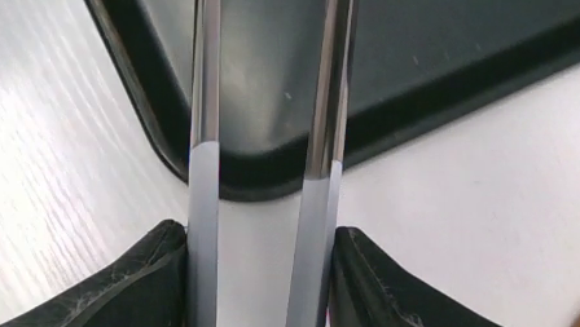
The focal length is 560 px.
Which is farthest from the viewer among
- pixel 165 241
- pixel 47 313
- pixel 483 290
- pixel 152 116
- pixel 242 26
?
pixel 483 290

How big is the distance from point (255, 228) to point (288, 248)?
0.60 inches

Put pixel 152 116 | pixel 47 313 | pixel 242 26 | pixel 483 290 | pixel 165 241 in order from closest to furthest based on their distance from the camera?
pixel 47 313
pixel 165 241
pixel 152 116
pixel 242 26
pixel 483 290

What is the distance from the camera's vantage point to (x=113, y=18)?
0.612ft

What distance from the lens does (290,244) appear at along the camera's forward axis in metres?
0.217

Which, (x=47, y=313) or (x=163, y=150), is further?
(x=163, y=150)

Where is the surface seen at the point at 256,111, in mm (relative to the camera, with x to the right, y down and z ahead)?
(-13, -20, 211)

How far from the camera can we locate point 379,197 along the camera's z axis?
221 millimetres

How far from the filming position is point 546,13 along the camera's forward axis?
0.744 ft

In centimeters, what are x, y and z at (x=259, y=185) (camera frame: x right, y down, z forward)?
(-1.1, 0.8, 20.1)

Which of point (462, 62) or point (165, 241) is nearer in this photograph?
point (165, 241)

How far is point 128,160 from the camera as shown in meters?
0.207

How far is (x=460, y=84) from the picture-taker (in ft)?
0.712

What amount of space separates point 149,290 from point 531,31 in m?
0.191

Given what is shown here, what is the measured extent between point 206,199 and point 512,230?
15.1 cm

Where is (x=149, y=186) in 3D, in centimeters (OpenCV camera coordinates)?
(-5.3, 0.9, 20.8)

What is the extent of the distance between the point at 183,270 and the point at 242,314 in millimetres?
105

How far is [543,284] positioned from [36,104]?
21.3 centimetres

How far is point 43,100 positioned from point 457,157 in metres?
0.160

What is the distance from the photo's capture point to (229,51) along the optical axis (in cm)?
20.8

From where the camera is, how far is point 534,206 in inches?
9.10

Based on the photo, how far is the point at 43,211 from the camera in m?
0.203

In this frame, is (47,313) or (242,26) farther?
(242,26)
